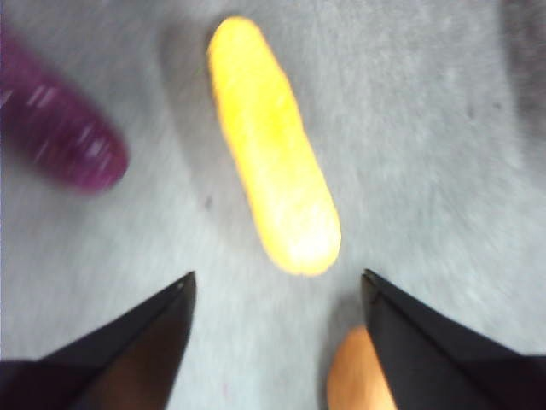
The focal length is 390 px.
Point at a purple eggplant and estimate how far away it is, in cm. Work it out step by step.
Pixel: (49, 121)
Opposite edges: (21, 149), (73, 89)
Span in pixels = sqrt((73 - 21)^2 + (149 - 89)^2) = 79 px
Real span: about 3.5 cm
Depth = focal length * real span / span in pixels = 390 * 3.5 / 79 = 17.3 cm
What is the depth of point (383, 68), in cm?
25.2
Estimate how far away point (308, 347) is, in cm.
25.0
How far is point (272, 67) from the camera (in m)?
0.198
